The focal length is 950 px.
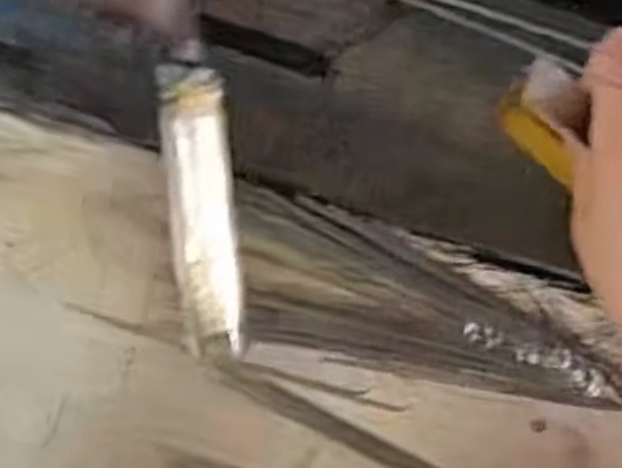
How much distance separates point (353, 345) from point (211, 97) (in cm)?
16.3

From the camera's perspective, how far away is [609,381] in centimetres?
41.0

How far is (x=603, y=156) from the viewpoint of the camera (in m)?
0.326

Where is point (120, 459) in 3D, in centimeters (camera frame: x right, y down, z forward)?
(-8.0, 9.7, 41.7)

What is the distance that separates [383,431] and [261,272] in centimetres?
8.7

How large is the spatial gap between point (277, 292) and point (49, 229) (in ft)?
0.327

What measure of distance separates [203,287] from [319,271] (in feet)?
0.405

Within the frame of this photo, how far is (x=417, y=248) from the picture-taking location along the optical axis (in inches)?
16.36

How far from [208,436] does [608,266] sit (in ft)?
0.628

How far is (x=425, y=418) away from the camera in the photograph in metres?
0.409

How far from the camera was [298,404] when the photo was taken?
1.372 ft

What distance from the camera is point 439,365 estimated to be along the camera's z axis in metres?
0.410

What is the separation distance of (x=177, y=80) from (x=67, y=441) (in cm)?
19.8

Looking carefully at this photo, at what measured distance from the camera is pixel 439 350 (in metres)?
0.410

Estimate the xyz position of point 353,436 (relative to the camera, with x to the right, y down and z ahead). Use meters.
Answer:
(0.019, 0.088, 0.414)

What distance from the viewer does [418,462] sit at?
40.8 centimetres

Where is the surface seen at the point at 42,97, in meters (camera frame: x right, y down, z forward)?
(-0.113, -0.058, 0.432)

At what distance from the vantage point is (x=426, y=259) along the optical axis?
413 millimetres
